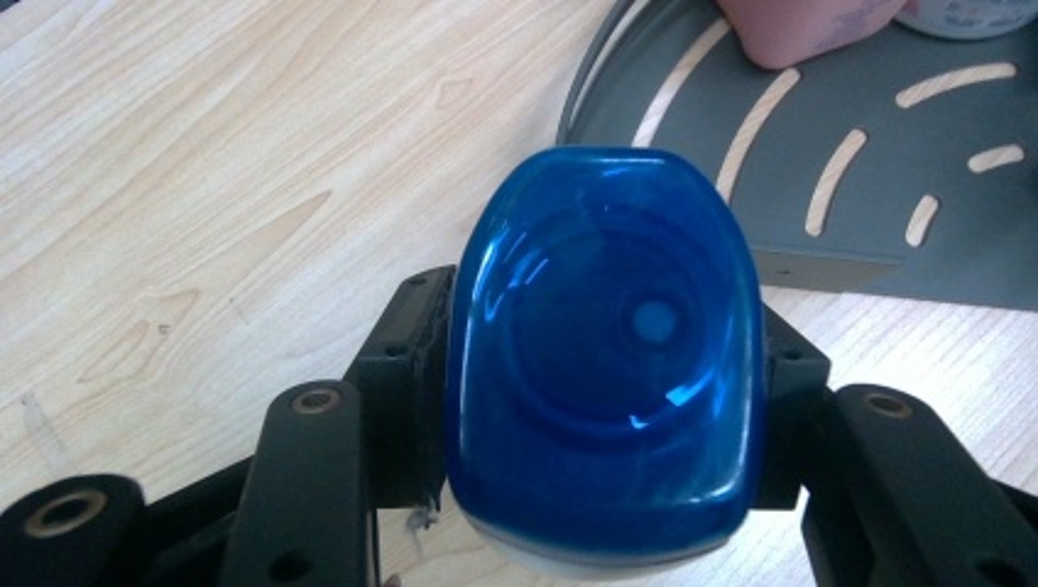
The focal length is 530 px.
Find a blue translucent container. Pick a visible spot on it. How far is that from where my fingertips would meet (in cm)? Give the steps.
Where the fingertips would meet: pixel (567, 324), depth ≈ 11.2 cm
Blue translucent container: pixel (608, 363), depth ≈ 7.7 cm
Ahead = object depth - fingertip depth = 7.7 - 11.2 = -3.5 cm
Right of the fingertips ≈ 0.3 cm
Down from the fingertips ≈ 0.4 cm
Distance = √(ahead² + right² + down²) = √((-3.5)² + 0.3² + 0.4²) = 3.5 cm
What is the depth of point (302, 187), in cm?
24.2
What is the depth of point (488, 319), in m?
0.080
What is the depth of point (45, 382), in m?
0.227
